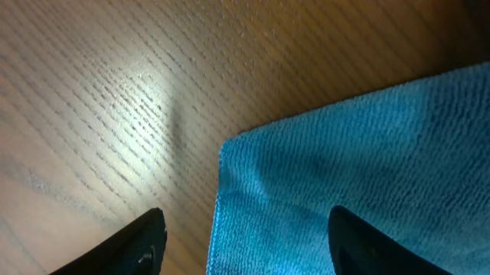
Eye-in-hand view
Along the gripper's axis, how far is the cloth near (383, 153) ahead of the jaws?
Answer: Approximately 0.9 inches.
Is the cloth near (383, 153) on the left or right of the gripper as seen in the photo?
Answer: Right, I think.
